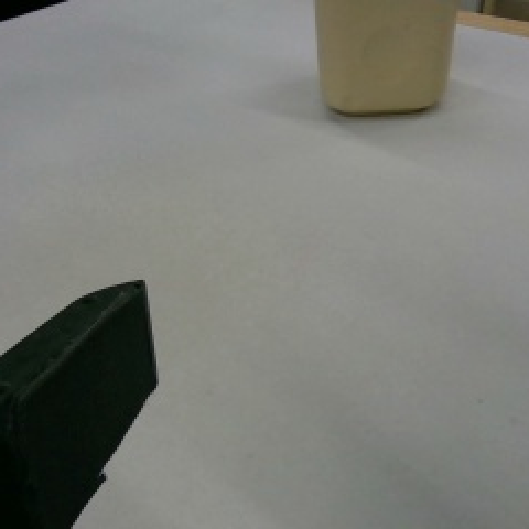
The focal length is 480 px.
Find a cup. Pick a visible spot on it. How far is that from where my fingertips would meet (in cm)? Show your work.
Where the fingertips would meet: pixel (374, 292), depth ≈ 11.2 cm
Cup: pixel (384, 38), depth ≈ 27.3 cm
Ahead = object depth - fingertip depth = 27.3 - 11.2 = 16.1 cm
Right of the fingertips ≈ 1.9 cm
Down from the fingertips ≈ -13.5 cm
Total distance = sqrt(ahead^2 + right^2 + down^2) = sqrt(16.1^2 + 1.9^2 + (-13.5)^2) = 21.1 cm
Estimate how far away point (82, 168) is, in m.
0.287
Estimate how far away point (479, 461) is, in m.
0.152
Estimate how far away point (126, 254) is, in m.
0.230
